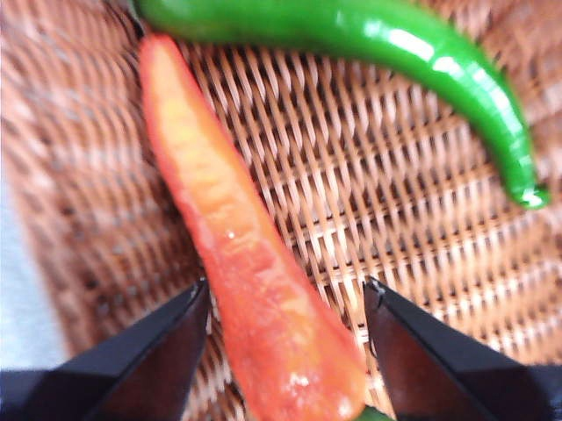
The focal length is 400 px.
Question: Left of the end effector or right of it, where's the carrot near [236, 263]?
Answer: Left

